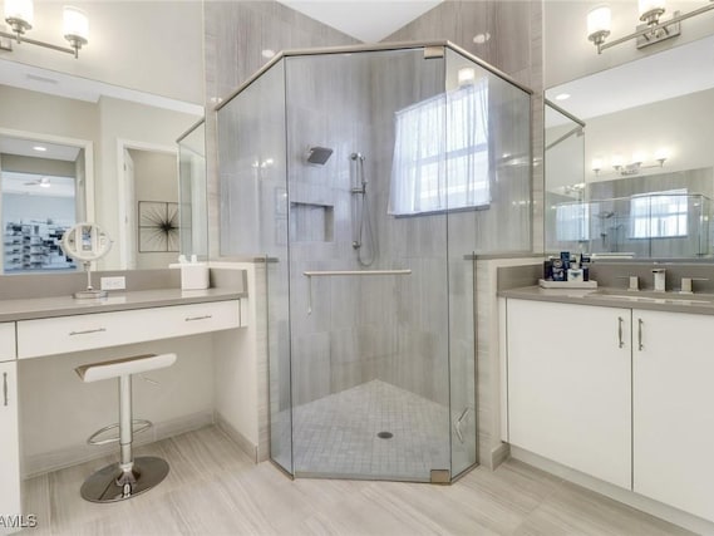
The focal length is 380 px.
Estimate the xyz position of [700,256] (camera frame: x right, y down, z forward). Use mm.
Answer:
(1627, -54, 1804)

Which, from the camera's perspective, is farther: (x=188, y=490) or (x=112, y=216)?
(x=112, y=216)

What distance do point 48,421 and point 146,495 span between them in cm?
69

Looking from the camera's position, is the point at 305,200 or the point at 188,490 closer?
the point at 188,490

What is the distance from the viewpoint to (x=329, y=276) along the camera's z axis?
7.76ft

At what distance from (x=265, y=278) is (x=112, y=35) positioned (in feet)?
5.24

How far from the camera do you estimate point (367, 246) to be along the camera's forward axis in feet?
7.88

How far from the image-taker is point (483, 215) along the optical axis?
81.9 inches

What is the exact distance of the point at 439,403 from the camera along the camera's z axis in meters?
2.11

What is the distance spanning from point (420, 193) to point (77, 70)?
1962 mm

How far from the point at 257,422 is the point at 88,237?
1.34m

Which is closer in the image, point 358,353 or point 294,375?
point 294,375

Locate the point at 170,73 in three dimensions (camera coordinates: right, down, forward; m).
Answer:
(-1.13, -1.17, 2.25)

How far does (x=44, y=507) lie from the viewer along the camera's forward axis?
64.2 inches

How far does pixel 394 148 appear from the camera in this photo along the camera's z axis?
91.0 inches

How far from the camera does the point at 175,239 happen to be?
2307 millimetres

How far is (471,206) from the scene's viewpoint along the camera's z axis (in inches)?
80.9

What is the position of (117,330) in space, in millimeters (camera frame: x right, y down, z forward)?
(-1044, 273, 1620)

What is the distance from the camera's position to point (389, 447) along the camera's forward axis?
204 centimetres

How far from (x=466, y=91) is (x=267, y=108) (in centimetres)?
111

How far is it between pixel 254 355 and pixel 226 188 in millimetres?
1073
